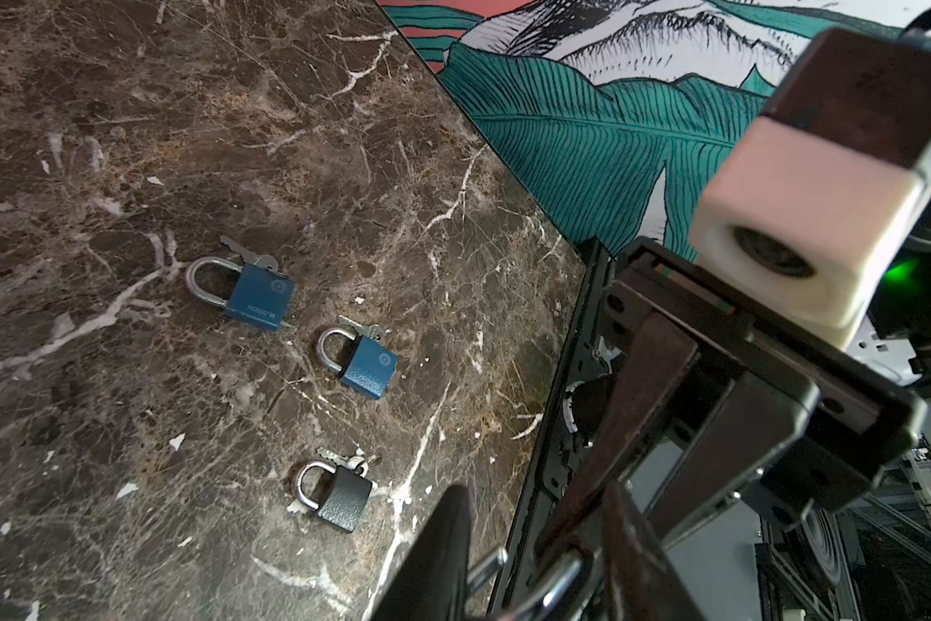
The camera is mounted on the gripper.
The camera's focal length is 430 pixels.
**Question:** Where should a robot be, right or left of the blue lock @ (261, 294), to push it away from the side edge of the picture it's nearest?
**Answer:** left

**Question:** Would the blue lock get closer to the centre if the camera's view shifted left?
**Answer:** yes

